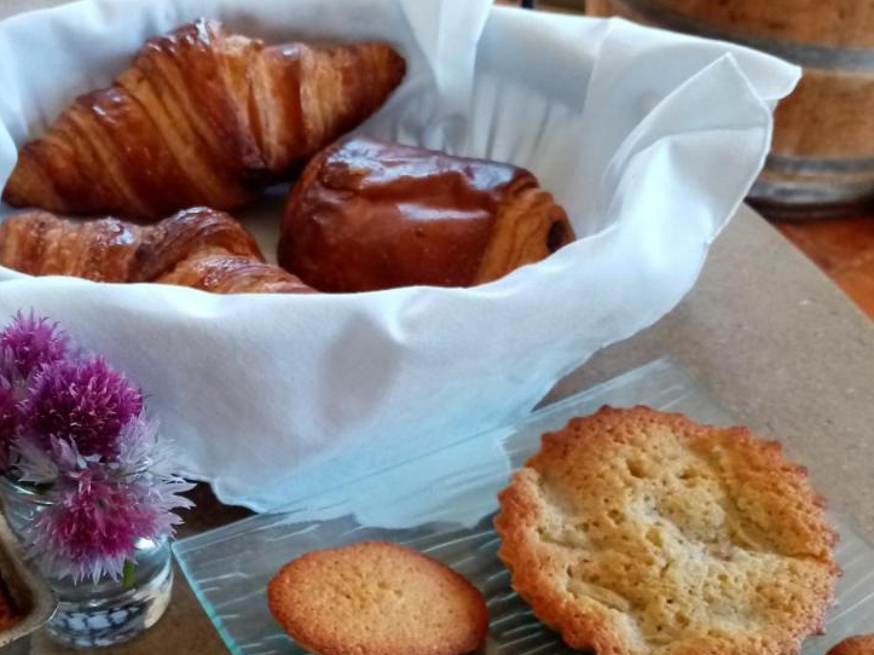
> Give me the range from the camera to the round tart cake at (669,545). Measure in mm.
483 mm.
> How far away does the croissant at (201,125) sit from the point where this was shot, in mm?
605 mm.
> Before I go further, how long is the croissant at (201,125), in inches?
6 in.
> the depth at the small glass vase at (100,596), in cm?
47 cm.
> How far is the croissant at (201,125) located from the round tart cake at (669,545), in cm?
25 cm.
